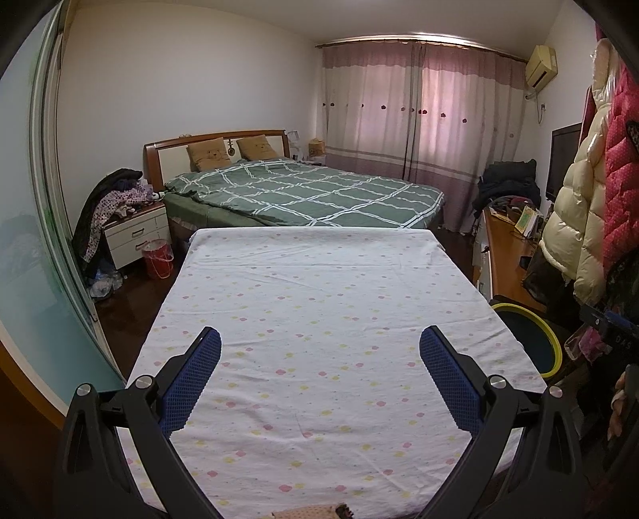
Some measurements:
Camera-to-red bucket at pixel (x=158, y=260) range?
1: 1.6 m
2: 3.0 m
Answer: 1: 1.6 m
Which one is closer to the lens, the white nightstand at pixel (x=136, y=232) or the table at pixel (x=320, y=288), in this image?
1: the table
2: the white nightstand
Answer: 1: the table
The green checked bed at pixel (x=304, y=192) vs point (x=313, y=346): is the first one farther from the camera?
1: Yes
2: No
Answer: 1: Yes
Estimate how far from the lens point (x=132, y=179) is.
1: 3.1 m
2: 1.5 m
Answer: 2: 1.5 m
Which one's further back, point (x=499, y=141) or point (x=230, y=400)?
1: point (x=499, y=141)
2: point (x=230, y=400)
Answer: 1: point (x=499, y=141)
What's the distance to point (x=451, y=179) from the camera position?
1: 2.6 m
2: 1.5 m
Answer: 1: 2.6 m
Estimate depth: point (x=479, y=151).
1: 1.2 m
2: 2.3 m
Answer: 2: 2.3 m
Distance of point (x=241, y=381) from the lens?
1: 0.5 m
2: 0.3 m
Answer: 2: 0.3 m
